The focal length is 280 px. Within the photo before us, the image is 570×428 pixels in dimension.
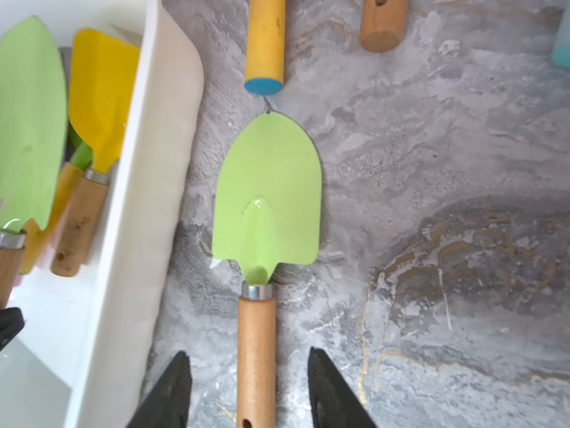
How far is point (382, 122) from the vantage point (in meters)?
0.164

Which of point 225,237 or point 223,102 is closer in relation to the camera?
point 225,237

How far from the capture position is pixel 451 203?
0.151 m

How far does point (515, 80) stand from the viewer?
0.146m

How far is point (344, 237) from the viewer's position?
6.57 inches

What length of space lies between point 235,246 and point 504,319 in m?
0.139

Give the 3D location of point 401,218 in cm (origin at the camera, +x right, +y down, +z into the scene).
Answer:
(6.1, 0.2, 15.8)

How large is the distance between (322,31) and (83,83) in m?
0.184

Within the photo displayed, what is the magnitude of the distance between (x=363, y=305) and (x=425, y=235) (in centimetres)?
4.8

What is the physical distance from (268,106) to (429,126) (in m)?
0.097

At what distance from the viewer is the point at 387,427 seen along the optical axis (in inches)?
6.02

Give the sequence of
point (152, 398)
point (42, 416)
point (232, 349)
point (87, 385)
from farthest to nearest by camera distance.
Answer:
point (42, 416)
point (232, 349)
point (87, 385)
point (152, 398)

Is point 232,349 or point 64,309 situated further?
point 64,309

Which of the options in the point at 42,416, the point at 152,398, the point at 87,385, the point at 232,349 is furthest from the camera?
the point at 42,416

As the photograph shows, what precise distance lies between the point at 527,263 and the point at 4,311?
0.267m

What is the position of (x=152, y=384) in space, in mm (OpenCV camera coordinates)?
(-104, 124, 206)

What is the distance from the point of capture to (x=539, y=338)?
0.137 metres

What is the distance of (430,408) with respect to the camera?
148 millimetres

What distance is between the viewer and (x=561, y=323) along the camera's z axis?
0.135m

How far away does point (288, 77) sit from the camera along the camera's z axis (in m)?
0.186

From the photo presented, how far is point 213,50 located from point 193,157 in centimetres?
8.0

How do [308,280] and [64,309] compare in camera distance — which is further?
[64,309]

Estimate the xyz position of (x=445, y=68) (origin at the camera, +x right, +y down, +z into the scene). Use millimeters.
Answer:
(84, -72, 156)
